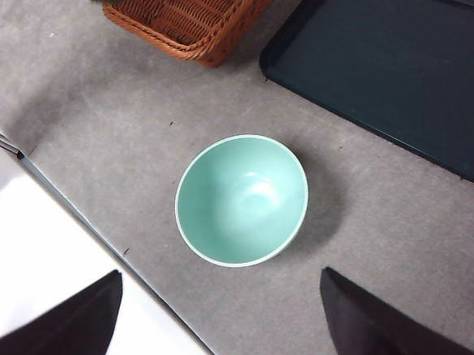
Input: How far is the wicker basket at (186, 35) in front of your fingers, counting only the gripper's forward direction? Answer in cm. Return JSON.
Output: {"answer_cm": 40.4}
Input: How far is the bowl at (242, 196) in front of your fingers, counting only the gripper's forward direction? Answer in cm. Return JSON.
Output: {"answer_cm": 23.9}
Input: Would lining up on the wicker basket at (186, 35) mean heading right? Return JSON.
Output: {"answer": false}
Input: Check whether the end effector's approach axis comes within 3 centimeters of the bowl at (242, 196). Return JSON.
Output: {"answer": false}
